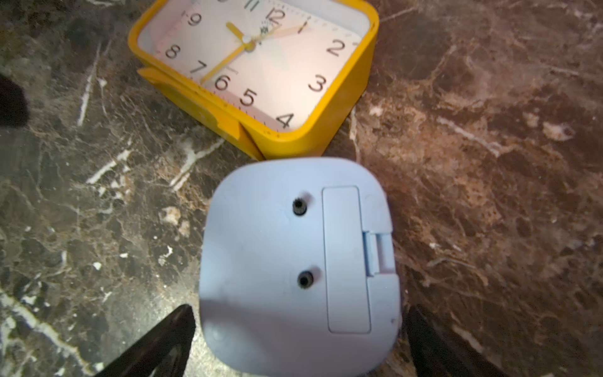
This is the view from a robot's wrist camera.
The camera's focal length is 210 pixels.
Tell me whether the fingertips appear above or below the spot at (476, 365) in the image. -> above
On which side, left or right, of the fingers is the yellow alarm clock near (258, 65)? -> left
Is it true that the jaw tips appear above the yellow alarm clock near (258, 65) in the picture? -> no
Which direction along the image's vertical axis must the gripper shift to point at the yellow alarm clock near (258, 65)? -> up
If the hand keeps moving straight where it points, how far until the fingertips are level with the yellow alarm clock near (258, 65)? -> 0.096 m
